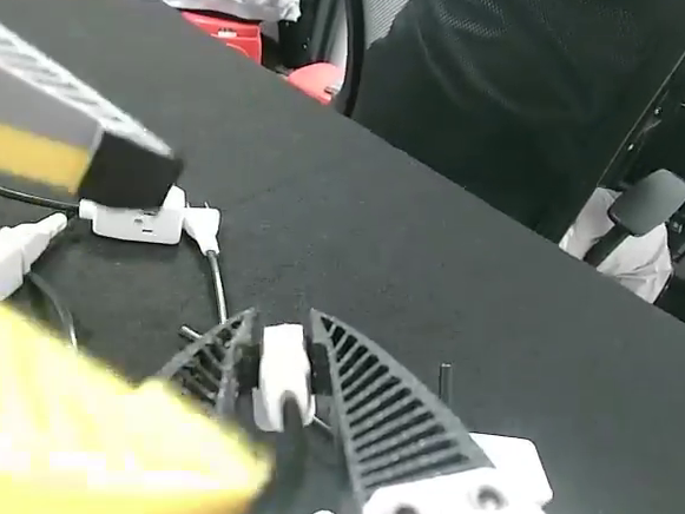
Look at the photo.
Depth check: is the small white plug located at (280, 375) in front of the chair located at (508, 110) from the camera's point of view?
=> yes
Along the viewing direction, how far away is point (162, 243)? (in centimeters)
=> 31.8 centimeters
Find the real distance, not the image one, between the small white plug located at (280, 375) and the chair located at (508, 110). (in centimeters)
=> 54.5 centimeters
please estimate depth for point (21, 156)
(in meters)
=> 0.088 meters
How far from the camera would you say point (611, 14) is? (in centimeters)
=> 49.7 centimeters
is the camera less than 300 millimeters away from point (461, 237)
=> no
